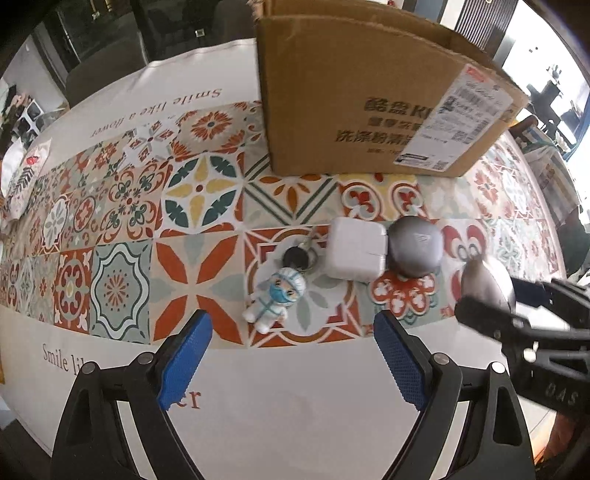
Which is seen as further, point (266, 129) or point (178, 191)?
point (178, 191)

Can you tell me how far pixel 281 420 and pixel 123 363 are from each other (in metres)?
0.155

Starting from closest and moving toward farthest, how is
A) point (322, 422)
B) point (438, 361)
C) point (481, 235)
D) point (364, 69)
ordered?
point (438, 361), point (364, 69), point (322, 422), point (481, 235)

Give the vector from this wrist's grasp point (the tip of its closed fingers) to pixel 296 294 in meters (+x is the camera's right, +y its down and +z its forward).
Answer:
(0.003, -0.005, 0.024)

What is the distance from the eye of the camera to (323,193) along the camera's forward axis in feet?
0.675

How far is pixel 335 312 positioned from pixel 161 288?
0.496 ft

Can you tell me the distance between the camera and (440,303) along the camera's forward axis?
0.173 m

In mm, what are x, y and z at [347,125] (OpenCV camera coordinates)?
(40, -92, 145)

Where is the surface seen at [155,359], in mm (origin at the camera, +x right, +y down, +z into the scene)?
(-53, 42, 69)

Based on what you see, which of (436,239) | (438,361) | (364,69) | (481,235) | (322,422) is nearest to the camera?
(438,361)

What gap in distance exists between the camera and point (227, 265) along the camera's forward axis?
18.3 centimetres

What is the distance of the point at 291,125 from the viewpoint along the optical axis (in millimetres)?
144

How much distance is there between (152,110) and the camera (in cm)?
25.8

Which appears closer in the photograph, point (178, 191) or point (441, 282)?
point (441, 282)

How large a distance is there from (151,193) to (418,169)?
0.286m

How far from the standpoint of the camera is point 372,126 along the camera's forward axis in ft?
0.476

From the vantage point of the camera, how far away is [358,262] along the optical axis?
0.156m

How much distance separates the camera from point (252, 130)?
232 millimetres

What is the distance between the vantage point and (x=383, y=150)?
0.174 m

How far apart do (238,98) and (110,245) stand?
9.72 inches

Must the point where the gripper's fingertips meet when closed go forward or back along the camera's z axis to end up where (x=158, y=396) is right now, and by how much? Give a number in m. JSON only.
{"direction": "back", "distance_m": 0.076}

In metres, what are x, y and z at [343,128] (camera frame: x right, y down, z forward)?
(0.038, -0.091, 0.148)

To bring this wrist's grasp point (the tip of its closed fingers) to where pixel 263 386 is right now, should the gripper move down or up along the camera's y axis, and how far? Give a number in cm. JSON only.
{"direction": "down", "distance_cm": 7.0}

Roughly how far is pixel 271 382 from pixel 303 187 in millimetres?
171

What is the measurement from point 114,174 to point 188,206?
0.480 feet

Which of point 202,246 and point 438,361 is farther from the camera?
point 202,246

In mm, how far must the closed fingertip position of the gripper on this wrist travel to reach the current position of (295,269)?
51
